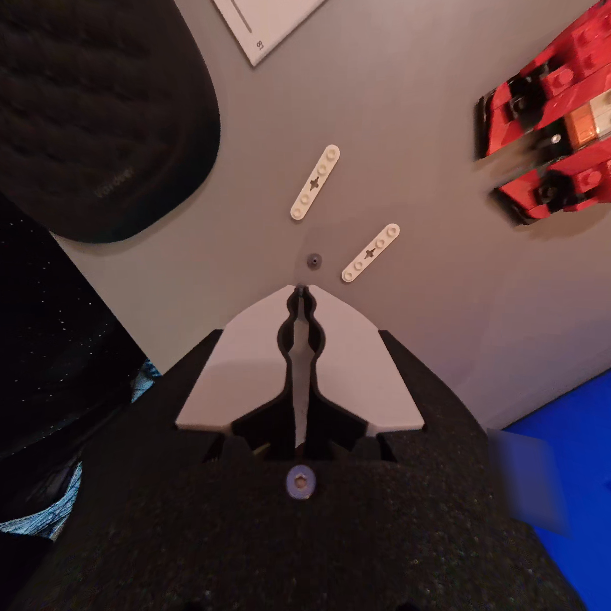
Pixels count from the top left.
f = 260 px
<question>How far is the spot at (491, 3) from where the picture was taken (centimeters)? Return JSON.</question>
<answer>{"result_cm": 10.7}</answer>
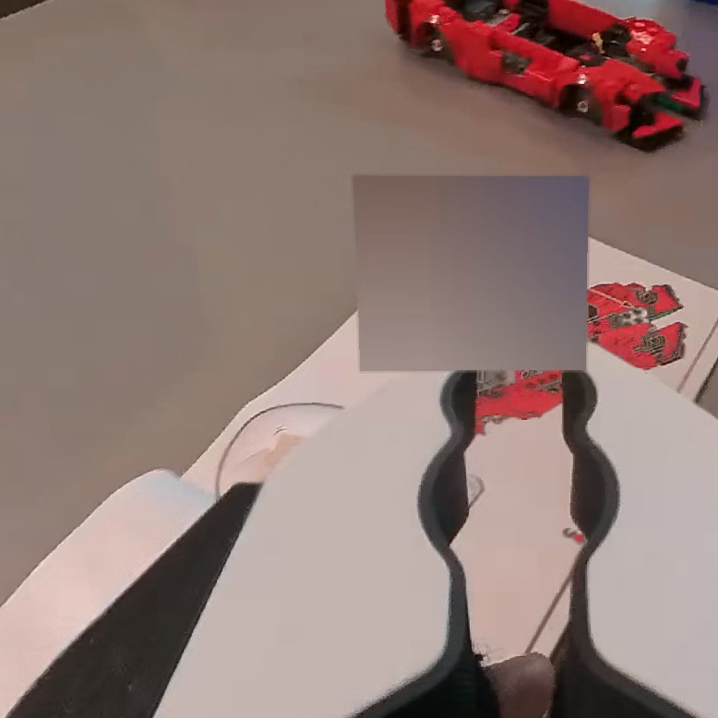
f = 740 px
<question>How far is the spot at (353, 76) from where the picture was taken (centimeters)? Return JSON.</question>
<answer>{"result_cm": 40.0}</answer>
